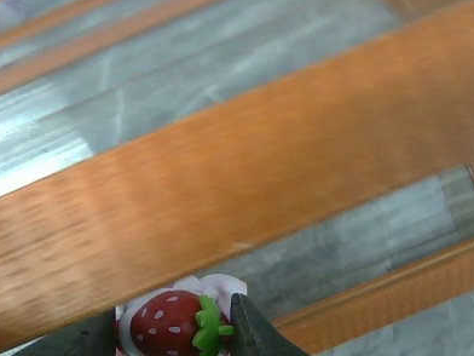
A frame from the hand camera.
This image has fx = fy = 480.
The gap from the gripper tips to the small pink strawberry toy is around 2 cm.
